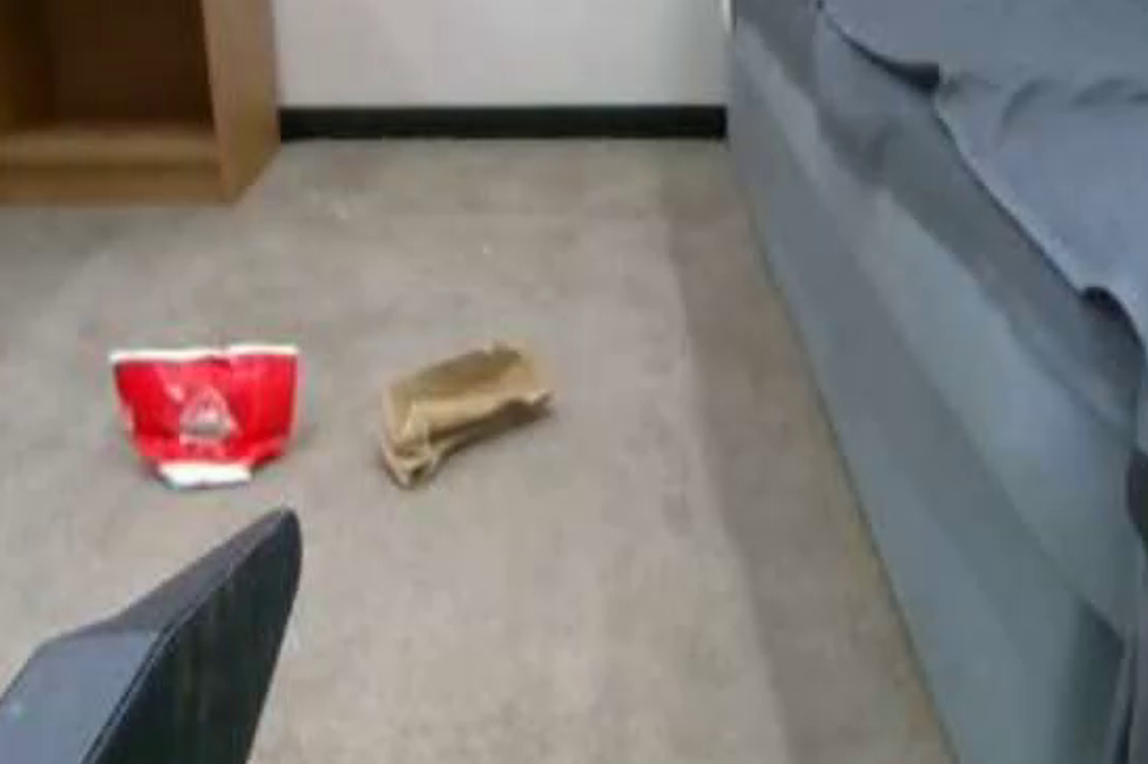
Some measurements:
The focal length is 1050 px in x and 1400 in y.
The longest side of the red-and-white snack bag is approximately 16 cm.
